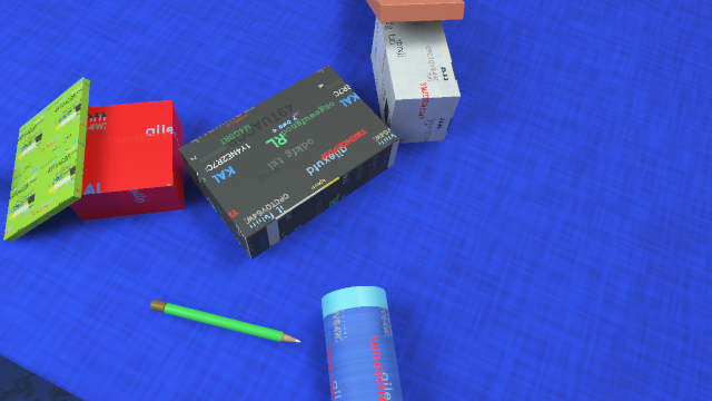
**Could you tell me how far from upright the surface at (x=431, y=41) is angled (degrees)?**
90

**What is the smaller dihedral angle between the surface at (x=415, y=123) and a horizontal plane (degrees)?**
90

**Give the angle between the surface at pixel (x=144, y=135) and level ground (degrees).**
0

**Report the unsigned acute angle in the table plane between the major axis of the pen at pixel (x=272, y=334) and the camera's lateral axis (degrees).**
13

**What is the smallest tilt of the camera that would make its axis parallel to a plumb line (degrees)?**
27

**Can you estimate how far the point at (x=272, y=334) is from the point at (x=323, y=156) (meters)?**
0.147

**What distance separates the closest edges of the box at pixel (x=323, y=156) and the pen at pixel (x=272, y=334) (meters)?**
0.051

